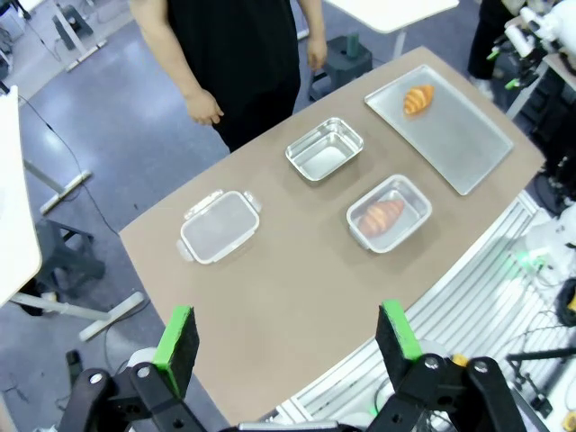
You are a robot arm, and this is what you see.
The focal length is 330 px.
1. If a gripper meant to grasp the rightmost of the lid @ <225, 220> or the croissant @ <418, 98> in the image slipped onto the other one, which did it end up grasping?
the lid
2. Turn the photo upside down with a half-turn. Is the croissant @ <418, 98> then to the right or left of the lid @ <225, 220>?
left
3. Which of the croissant @ <418, 98> or the tray @ <453, 134> would a compact lightbox less easily hold for photographing?
the tray
4. Placing a thin print of this photo face up on a lightbox and looking down, which side would the container @ <397, 186> appear on: left or right?
right
5. To fill a windowsill from end to end, which would you need a smaller number of, the croissant @ <418, 98> or the lid @ <225, 220>?
the lid
